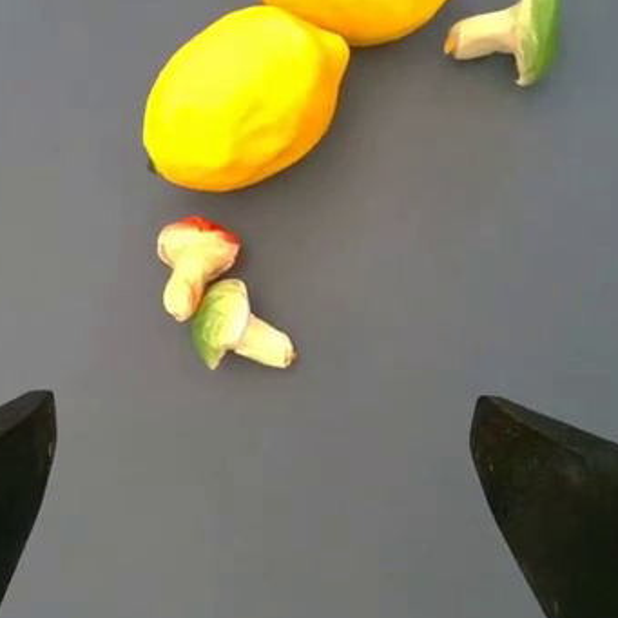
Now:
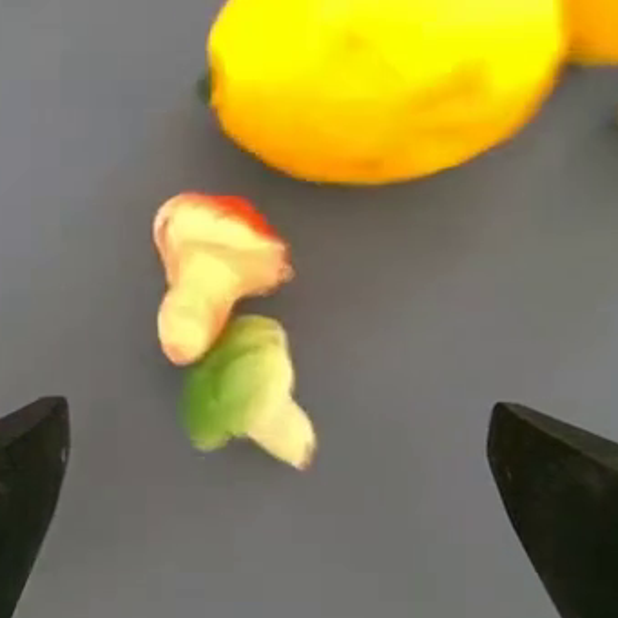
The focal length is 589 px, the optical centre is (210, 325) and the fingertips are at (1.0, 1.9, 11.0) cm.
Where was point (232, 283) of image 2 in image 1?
[201, 265]
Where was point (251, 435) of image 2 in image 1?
[239, 353]
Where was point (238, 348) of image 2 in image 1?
[209, 300]
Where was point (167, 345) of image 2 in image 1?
[171, 312]
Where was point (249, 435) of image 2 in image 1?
[239, 353]
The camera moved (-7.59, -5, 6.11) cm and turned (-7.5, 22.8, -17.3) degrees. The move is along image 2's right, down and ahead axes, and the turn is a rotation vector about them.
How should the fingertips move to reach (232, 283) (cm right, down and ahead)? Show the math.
In image 1: (201, 265)
Lens distortion: small
With the camera's turn undone = (201, 265) rotated by (7.5, -22.8, 17.3) degrees = (-14, 139)
Disparity in x = -14 - 232 = -246 px
Pixels from centre = -14 - 210 = -224 px
Depth = (focal length × move right - pixels from centre × move ahead) / disparity = (589 × (-7.59) - (-224) × 6.11) / (-246) = (-4470.51 - (-1368.64)) / (-246) = -3101.87 / (-246) = 12.6 cm
Right of the camera = (x - centre x) × depth / focal length = (232 - 210) × 12.6 / 589 = 0.5 cm
Down from the camera = (y - centre y) × depth / focal length = (283 - 325) × 12.6 / 589 = -0.9 cm
Offset = (right, down, depth) - fingertips = (0.5, -0.9, 12.6) - (1.0, 1.9, 11.0) = (-0.5, -2.8, 1.6) cm
Would closing now pinch that exact spot? no
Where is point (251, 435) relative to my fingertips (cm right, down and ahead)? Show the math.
In image 1: (239, 353)
Lens distortion: small
With the camera's turn undone = (239, 353) rotated by (7.5, -22.8, 17.3) degrees = (1, 246)
Disparity in x = 1 - 251 = -250 px
Pixels from centre = 1 - 210 = -209 px
Depth = (focal length × move right - pixels from centre × move ahead) / disparity = (589 × (-7.59) - (-209) × 6.11) / (-250) = (-4470.51 - (-1276.99)) / (-250) = -3193.52 / (-250) = 12.8 cm
Right of the camera = (x - centre x) × depth / focal length = (251 - 210) × 12.8 / 589 = 0.9 cm
Down from the camera = (y - centre y) × depth / focal length = (435 - 325) × 12.8 / 589 = 2.4 cm
Offset = (right, down, depth) - fingertips = (0.9, 2.4, 12.8) - (1.0, 1.9, 11.0) = (-0.1, 0.5, 1.8) cm
Would closing now pinch that exact spot? no
